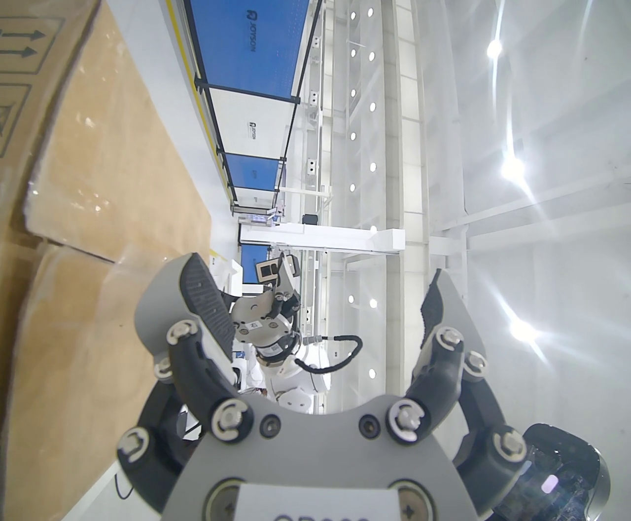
Operator: How far does the spot at pixel (567, 193) sit from the spot at pixel (557, 177)? In m, please.
Robot: 0.30
Operator: What is the distance between the camera and the spot at pixel (557, 177)? In m, please.
Robot: 3.24
Operator: If I'm looking through this camera, how far away is the spot at pixel (213, 173)? In m, please.
Robot: 3.73
